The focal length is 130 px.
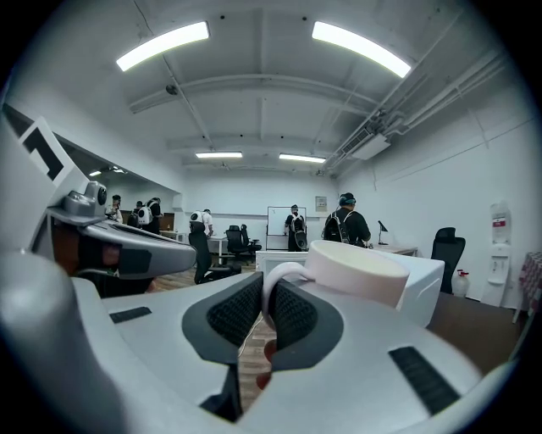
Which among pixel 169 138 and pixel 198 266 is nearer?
pixel 198 266

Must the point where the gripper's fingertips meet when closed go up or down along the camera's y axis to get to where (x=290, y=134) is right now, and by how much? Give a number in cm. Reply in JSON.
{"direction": "up", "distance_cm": 210.7}

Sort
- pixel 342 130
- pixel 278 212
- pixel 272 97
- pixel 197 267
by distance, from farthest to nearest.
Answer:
pixel 278 212 → pixel 342 130 → pixel 272 97 → pixel 197 267

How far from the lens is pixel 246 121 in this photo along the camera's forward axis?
2.584 meters

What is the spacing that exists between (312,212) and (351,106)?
3305 mm

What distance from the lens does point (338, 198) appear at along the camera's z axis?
4.420m

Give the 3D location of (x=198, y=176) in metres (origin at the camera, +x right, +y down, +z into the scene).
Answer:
(-2.661, -1.386, 4.342)

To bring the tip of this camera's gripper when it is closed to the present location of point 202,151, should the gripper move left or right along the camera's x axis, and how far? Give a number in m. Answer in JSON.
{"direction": "left", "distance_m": 1.899}

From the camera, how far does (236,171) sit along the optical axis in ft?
14.479

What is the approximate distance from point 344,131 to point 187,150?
4.252 meters

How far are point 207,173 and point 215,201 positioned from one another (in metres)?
1.125

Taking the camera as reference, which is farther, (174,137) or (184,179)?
(184,179)

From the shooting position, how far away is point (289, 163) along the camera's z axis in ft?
13.355

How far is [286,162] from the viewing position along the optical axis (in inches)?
160.08

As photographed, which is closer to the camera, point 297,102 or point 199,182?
point 297,102

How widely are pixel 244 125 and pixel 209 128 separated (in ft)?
2.966

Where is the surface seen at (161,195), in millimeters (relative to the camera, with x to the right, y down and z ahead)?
(-3844, -654, 3732)

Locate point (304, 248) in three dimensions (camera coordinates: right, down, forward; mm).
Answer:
(897, 907, 3202)

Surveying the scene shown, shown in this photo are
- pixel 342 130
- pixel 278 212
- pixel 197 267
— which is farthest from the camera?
pixel 278 212

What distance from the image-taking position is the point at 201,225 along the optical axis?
1.639 meters

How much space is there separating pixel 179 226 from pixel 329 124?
5.527m

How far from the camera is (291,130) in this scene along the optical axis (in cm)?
282.3

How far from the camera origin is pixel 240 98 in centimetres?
195.2

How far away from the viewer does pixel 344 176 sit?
4066 mm

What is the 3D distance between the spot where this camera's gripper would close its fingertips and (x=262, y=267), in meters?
0.535

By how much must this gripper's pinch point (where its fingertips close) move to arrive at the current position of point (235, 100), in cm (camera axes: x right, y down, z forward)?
(-67.4, -227.2, 187.6)

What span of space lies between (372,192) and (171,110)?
5.199 metres
